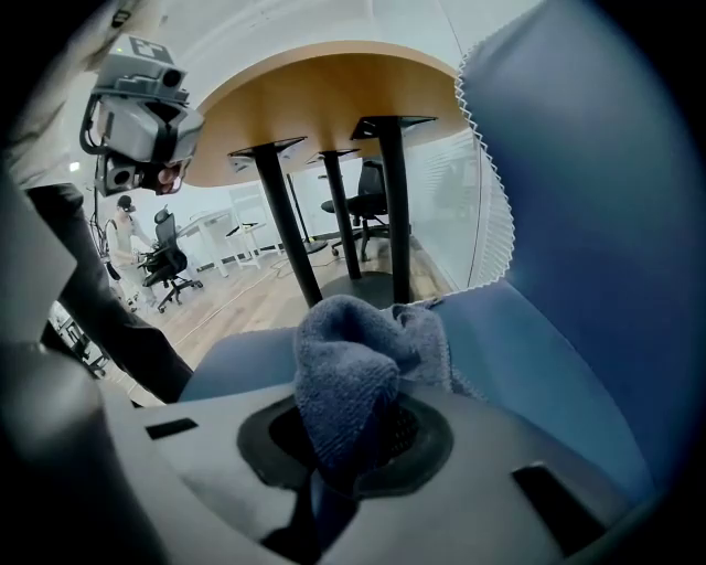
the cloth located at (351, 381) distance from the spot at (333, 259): 147 centimeters
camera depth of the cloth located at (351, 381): 7 centimeters
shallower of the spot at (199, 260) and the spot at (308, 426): the spot at (308, 426)
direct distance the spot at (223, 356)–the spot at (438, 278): 103 centimeters
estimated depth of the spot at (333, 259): 150 centimeters
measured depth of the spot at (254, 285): 146 centimeters
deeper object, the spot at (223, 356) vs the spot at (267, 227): the spot at (267, 227)
